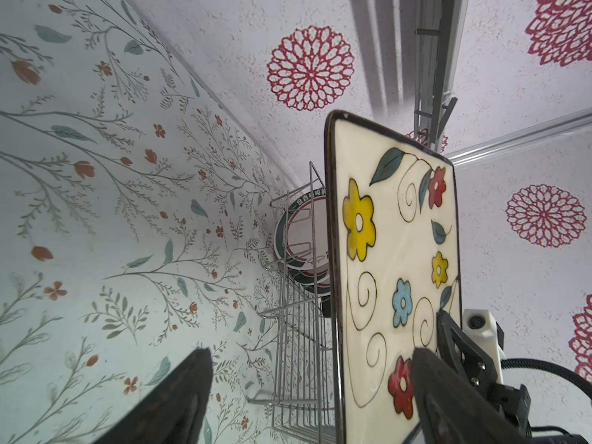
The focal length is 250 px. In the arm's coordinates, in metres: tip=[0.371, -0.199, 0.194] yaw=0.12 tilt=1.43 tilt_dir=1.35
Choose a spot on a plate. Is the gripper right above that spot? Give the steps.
Plate: at (396, 269)
Going straight down, the gripper lands at: (15, 403)
Offset right in the picture: about 0.084 m
Offset up in the picture: about 0.077 m
Picture right, in the arm's axes = (cos(yaw), sin(yaw)) = (cos(0.12), sin(0.12)) = (0.993, 0.120)
Picture up, in the arm's axes = (-sin(yaw), cos(yaw)) = (-0.120, 0.993)
Move = offset right * picture right + offset up * picture up = 0.084 * (0.993, 0.120) + 0.077 * (-0.120, 0.993) = (0.074, 0.087) m
Target = tip + move = (0.371, -0.199) + (0.074, 0.087) = (0.445, -0.112) m
Length of the move = sqrt(0.074^2 + 0.087^2) = 0.114 m
Lined up (within 0.02 m)? 0.114 >= 0.02, so no
